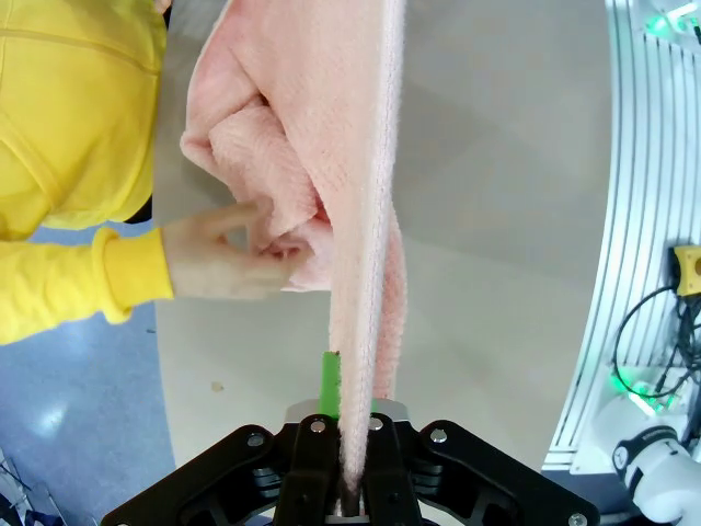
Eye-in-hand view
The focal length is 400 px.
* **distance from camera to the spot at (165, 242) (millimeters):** 335
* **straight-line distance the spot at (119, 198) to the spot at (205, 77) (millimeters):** 204
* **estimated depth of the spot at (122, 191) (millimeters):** 476
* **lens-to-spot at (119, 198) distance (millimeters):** 479
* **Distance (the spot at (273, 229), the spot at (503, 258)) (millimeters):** 269
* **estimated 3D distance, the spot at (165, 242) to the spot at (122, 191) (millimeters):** 218
